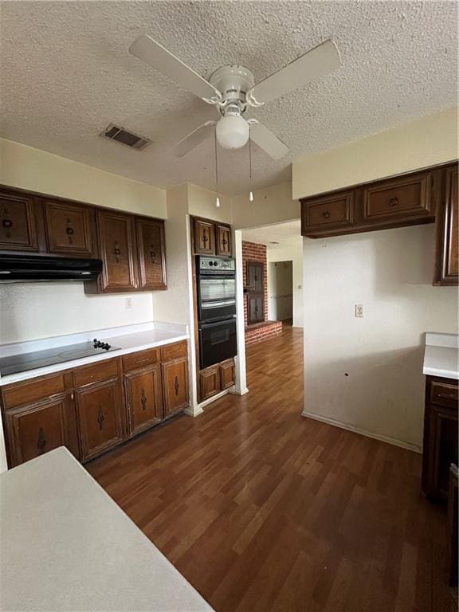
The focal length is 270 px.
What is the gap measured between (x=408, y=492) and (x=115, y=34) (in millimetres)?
3017

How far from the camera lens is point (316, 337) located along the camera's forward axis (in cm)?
271

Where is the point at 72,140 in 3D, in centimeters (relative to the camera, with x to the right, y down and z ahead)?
(-113, -118, 192)

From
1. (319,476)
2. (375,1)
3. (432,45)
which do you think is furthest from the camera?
(319,476)

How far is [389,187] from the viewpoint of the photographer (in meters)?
1.92

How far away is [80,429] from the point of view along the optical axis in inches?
82.4

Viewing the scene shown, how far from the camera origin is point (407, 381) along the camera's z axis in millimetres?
2234

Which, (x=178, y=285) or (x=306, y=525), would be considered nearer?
(x=306, y=525)

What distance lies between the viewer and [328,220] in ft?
7.22

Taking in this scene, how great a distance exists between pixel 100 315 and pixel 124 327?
0.97ft

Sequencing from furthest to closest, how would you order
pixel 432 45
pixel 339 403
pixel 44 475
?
1. pixel 339 403
2. pixel 432 45
3. pixel 44 475

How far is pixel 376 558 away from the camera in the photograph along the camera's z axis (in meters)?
1.41

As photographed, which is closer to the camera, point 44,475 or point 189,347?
point 44,475

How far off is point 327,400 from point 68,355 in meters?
2.43

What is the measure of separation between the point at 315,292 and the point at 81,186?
233cm

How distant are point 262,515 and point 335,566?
1.49 feet

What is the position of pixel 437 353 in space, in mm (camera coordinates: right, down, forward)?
(1501, 342, 1926)

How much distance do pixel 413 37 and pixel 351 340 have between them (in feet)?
6.67

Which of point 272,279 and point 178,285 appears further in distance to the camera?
point 272,279

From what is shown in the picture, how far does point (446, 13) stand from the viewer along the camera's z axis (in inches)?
41.6

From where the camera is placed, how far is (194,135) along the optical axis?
4.71ft

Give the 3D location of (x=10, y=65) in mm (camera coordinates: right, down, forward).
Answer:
(-1014, -1114, 1239)

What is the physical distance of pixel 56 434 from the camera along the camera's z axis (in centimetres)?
196
